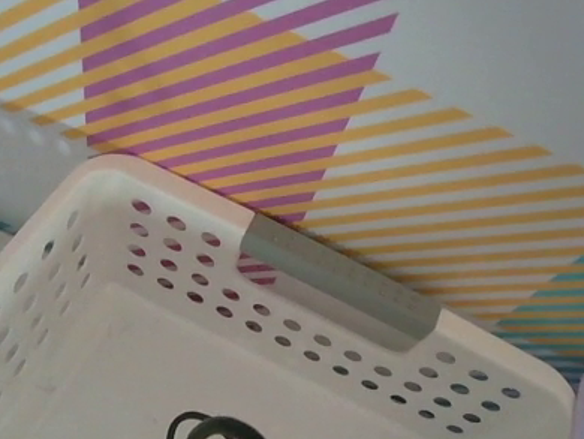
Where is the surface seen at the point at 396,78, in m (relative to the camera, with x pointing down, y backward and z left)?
(-0.038, -0.162, -0.029)

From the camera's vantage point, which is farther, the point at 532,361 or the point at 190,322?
the point at 190,322

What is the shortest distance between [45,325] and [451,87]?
0.586ft

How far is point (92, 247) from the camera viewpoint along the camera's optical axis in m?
0.240

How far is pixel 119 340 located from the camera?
10.40 inches

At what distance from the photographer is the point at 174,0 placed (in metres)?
0.169

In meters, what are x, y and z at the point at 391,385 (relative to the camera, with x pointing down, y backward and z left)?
(0.074, -0.254, -0.044)

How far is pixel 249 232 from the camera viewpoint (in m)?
0.221

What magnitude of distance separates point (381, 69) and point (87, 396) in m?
0.182

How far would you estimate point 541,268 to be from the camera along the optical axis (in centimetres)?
19.8

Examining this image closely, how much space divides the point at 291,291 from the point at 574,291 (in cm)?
10.6

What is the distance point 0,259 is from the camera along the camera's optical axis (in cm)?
19.2

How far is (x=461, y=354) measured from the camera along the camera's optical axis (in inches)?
8.68

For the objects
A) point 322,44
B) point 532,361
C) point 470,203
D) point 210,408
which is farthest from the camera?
point 210,408

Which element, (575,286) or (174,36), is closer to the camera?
(174,36)

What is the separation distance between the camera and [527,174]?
17.1cm

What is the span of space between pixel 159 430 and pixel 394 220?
0.442 ft

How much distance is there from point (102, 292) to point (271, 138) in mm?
124

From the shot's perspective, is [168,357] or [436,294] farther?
[168,357]

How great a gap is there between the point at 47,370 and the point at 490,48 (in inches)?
8.34

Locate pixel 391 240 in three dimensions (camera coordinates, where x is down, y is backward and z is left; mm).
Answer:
(8, -214, -36)

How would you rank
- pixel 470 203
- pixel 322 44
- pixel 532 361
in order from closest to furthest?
pixel 322 44, pixel 470 203, pixel 532 361

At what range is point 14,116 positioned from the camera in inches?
9.19
